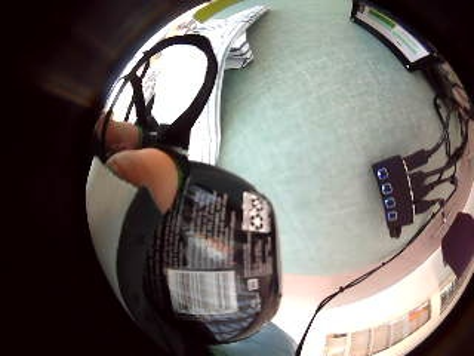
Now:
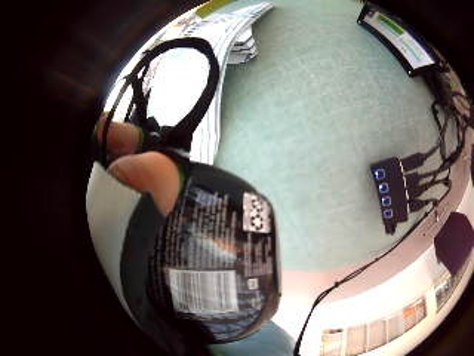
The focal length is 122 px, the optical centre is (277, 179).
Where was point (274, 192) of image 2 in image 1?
[274, 193]
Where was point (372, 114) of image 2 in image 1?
[372, 112]
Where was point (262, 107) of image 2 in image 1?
[261, 110]
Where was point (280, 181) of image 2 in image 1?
[280, 183]
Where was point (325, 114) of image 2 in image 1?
[323, 114]
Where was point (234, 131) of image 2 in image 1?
[234, 134]
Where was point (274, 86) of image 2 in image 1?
[272, 89]
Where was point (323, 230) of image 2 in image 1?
[325, 233]
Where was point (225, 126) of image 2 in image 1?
[226, 130]
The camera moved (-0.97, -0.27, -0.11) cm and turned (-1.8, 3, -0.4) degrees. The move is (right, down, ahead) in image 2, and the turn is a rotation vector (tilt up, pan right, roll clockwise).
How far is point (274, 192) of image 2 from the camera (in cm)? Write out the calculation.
Same point in image 1: (274, 193)
Lens distortion: small
Corrected for the turn = (274, 193) rotated by (1.8, -3, 0.4) degrees = (268, 189)
Parallax in x = 268 - 274 = -6 px, too small to triangulate
Depth by eye ≈ 18.6 cm
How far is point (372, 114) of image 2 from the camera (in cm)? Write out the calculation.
Same point in image 1: (372, 112)
Lens distortion: too large to triangulate
Depth by eye ≈ 11.2 cm
